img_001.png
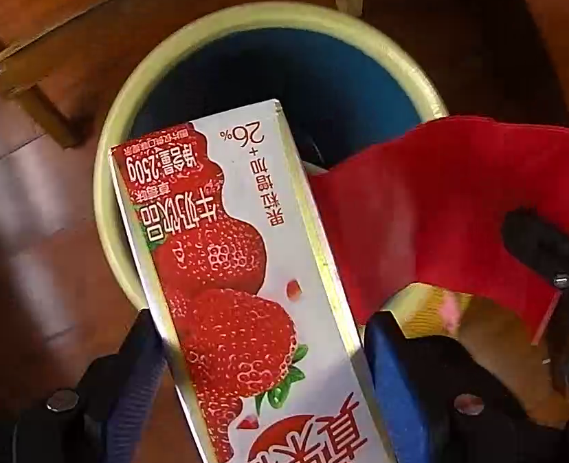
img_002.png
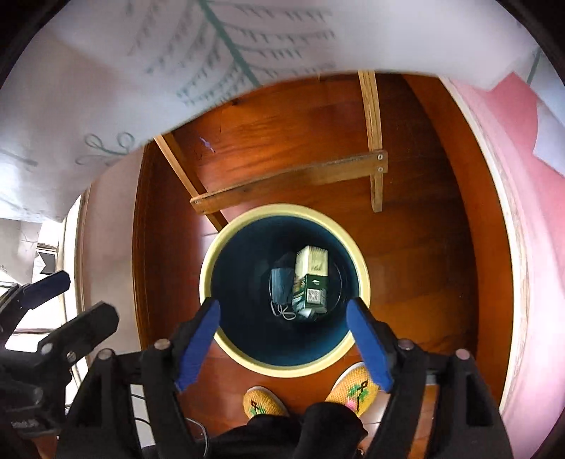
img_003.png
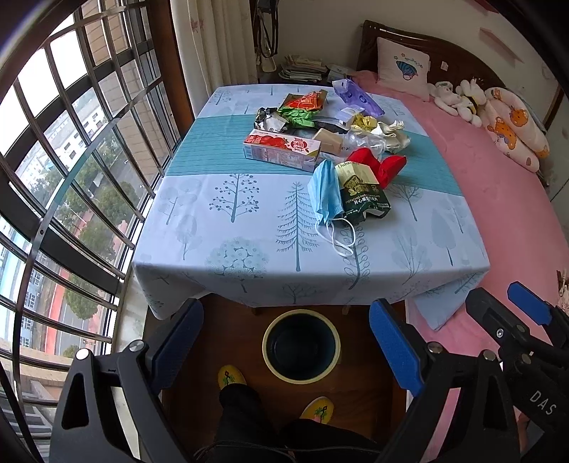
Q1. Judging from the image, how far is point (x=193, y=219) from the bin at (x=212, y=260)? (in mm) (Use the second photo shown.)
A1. about 383 millimeters

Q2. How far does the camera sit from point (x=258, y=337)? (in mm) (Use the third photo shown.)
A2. about 855 millimeters

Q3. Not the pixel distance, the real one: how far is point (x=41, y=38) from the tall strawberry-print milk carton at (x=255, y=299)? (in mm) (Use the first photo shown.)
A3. about 326 millimeters

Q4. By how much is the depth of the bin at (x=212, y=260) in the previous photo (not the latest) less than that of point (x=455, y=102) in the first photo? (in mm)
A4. 219 millimeters

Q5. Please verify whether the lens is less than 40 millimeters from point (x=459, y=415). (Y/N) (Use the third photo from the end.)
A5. N

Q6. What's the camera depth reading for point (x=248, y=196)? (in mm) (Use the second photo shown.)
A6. about 428 millimeters

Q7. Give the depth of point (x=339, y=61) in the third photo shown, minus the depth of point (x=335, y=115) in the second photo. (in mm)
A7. 562 millimeters

